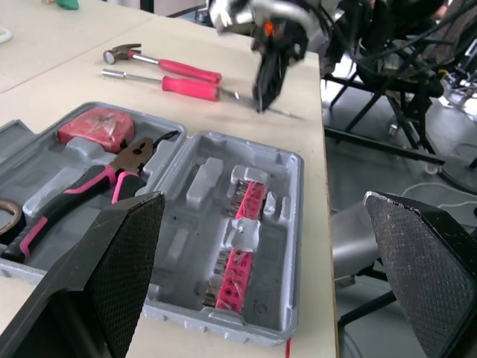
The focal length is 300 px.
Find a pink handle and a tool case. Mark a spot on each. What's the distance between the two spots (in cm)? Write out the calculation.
Pink handle: pixel (176, 67), depth ≈ 44.5 cm
Tool case: pixel (197, 169), depth ≈ 26.6 cm
Offset in the image plane ≈ 16.9 cm
Depth offset = 44.5 − 26.6 = 17.9 cm
Distance = √(offset in the image plane² + depth offset²) = √(16.9² + 17.9²) = 24.6 cm
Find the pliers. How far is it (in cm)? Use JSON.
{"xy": [121, 171], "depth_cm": 24.5}
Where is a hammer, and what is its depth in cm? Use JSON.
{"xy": [127, 51], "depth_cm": 46.9}
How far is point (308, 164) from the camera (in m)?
0.324
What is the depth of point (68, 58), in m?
0.454
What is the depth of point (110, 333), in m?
0.063
